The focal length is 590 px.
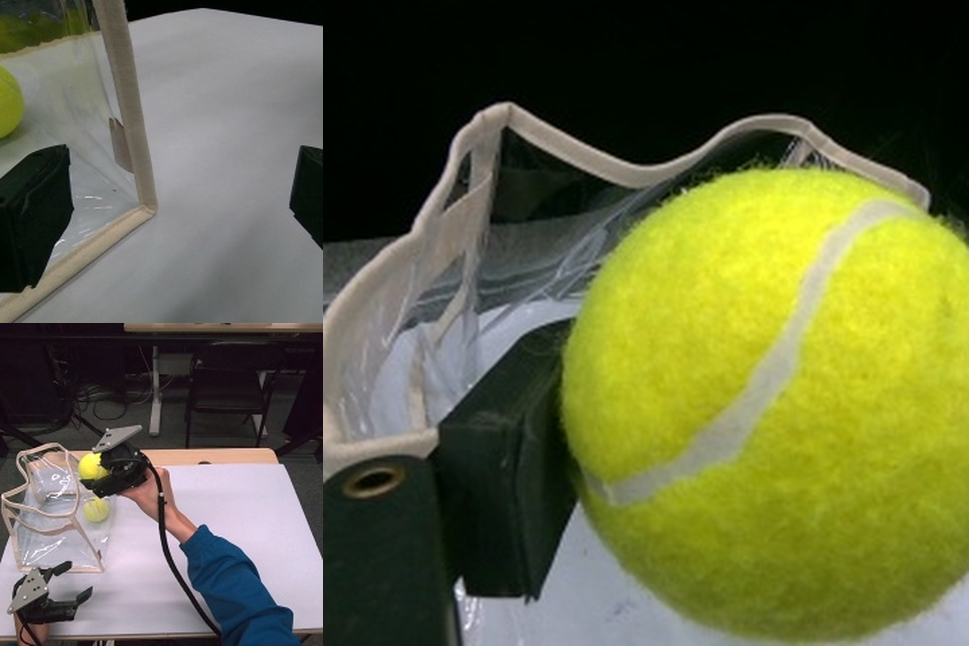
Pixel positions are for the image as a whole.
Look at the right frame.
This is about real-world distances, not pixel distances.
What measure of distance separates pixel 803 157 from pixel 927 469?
0.344 meters

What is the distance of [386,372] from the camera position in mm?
405

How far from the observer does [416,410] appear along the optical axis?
1.243 ft

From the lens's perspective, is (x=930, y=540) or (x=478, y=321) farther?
(x=478, y=321)

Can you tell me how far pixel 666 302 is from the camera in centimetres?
6.6

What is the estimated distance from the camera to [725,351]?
0.061 meters

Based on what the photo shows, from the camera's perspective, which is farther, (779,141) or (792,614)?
(779,141)

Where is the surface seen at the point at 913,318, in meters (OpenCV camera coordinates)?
(0.028, 0.000, 0.059)

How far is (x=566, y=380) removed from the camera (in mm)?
79

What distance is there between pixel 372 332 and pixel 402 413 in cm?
18.7

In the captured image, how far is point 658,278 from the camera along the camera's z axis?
0.068 metres

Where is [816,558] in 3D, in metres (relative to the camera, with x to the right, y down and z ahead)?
(0.018, 0.025, 0.061)

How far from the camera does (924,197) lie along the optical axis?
11.89 inches

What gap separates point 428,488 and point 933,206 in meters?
1.605

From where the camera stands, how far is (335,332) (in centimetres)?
15.7

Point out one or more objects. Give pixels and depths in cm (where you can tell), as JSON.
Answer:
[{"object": "held tennis ball", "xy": [795, 405], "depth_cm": 5.8}, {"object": "clear plastic bag", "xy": [416, 335]}]

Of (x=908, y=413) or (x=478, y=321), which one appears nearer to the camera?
(x=908, y=413)

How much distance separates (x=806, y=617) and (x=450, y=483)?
0.145 ft
